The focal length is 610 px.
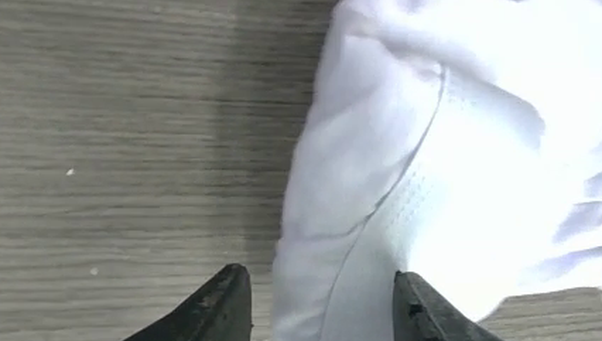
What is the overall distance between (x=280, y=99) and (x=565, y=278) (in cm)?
11.1

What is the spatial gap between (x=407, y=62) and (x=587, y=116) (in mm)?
67

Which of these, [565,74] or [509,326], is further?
[509,326]

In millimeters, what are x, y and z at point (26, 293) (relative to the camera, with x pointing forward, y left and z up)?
(175, 78, -35)

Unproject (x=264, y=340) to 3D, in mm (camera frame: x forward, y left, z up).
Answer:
(196, 11, -55)

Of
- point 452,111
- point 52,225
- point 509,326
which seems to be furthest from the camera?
point 509,326

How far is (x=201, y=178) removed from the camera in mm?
175

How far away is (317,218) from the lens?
153 millimetres

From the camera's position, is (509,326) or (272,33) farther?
(509,326)

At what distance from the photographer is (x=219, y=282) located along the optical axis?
13.3cm

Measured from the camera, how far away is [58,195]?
0.552 ft

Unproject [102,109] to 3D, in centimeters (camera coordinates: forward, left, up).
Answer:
(16.4, 5.2, 1.6)

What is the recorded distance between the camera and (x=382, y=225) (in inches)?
6.00

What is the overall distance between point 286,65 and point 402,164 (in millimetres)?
45

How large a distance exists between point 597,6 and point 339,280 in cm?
10.4

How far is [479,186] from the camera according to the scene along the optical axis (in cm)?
15.7

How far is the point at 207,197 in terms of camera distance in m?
0.18

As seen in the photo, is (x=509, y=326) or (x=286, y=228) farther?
(x=509, y=326)

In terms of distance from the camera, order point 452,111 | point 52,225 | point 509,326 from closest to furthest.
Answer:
point 452,111 < point 52,225 < point 509,326

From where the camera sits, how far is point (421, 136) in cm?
14.8

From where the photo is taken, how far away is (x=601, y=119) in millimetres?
181

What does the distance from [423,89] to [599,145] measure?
2.88 inches
